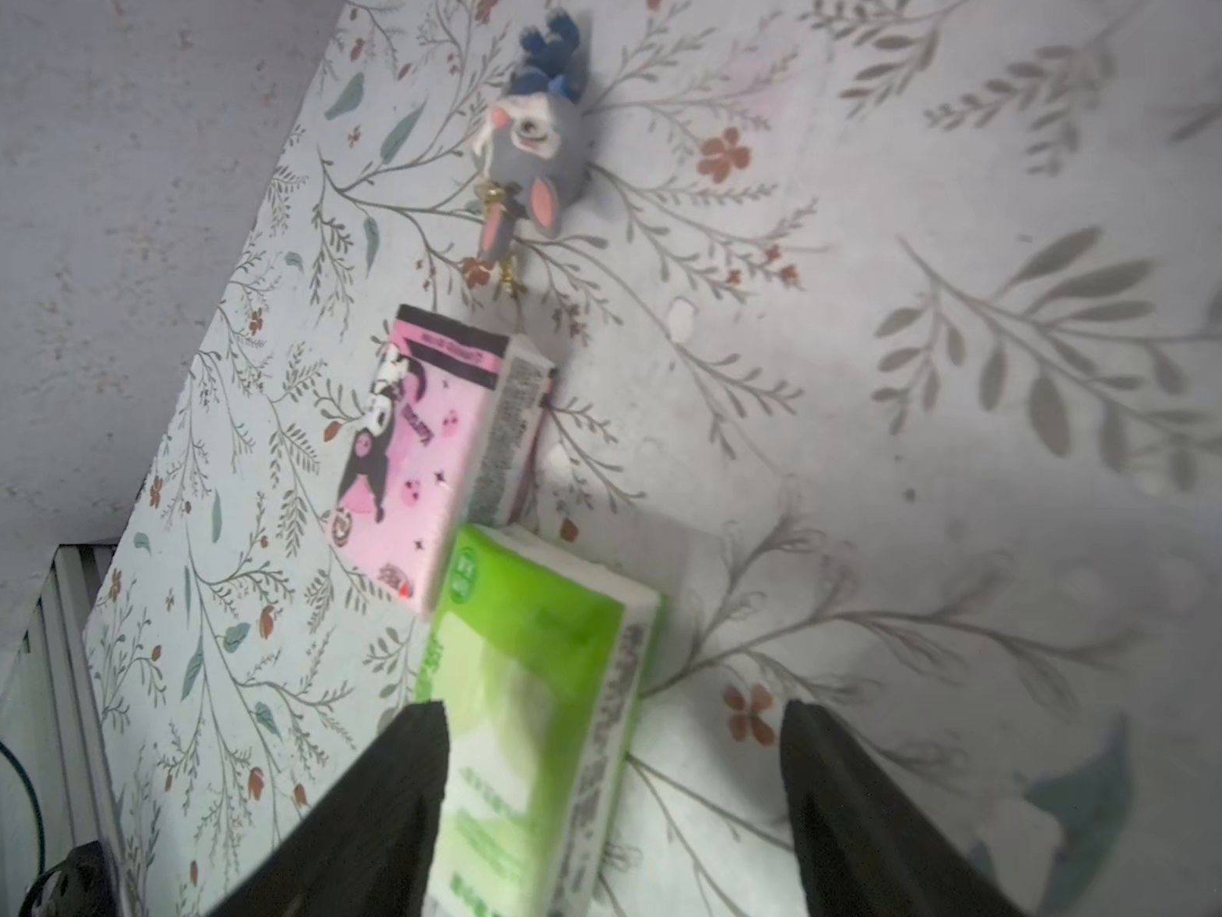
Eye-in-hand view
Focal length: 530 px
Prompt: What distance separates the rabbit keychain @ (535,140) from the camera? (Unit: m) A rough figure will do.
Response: Roughly 0.14 metres

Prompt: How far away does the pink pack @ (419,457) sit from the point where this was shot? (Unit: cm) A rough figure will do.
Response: Roughly 14 centimetres

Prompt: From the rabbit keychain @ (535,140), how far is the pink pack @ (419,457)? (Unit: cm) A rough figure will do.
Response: Roughly 9 centimetres

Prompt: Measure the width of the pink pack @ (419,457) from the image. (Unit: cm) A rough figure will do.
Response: Roughly 6 centimetres

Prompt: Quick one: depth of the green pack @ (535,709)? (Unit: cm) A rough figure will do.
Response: Roughly 11 centimetres

